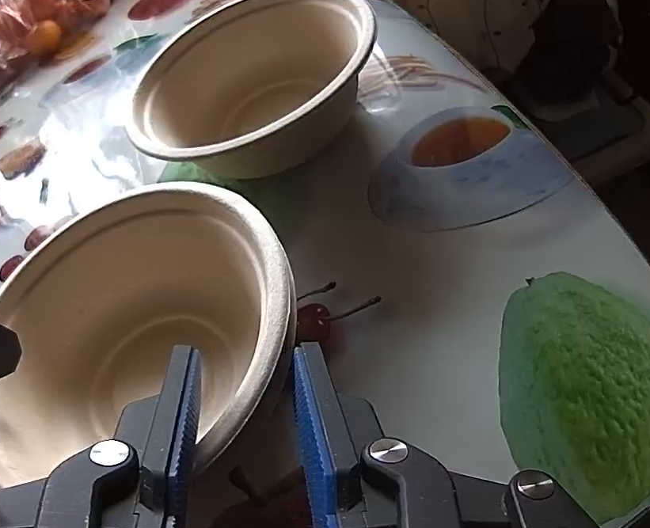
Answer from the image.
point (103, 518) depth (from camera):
6 cm
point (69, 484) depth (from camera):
7 cm
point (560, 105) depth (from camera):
61 cm
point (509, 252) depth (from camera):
18 cm
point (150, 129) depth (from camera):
22 cm
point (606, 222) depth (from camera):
18 cm
